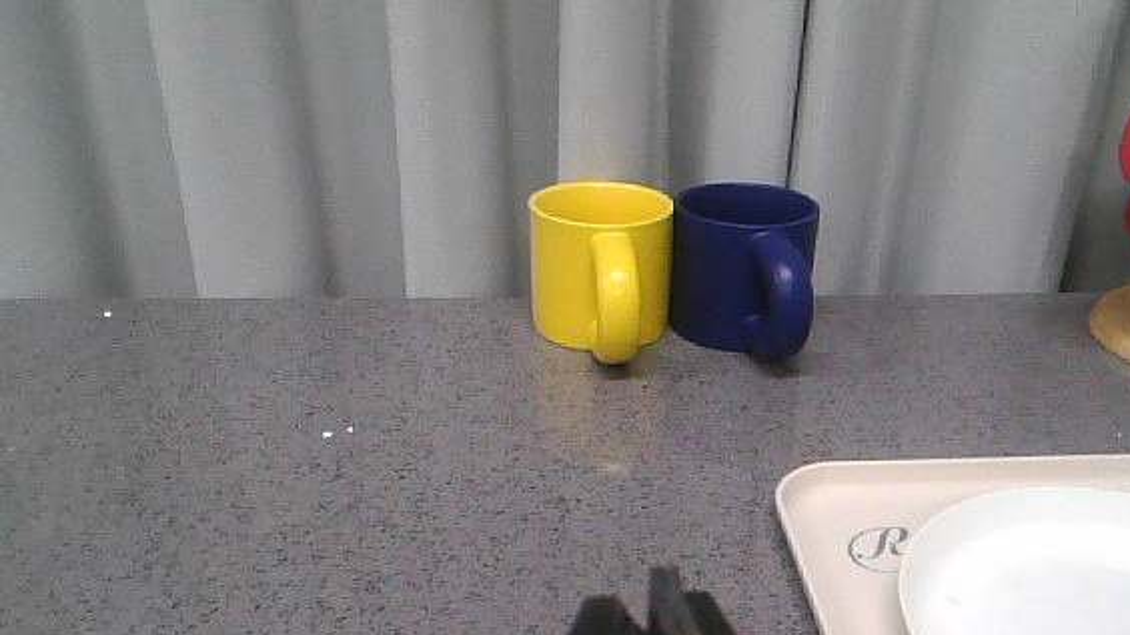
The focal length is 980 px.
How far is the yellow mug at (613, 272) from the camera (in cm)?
59.2
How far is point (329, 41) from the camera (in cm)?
61.2
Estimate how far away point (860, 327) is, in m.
0.643
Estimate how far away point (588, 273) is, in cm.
57.1
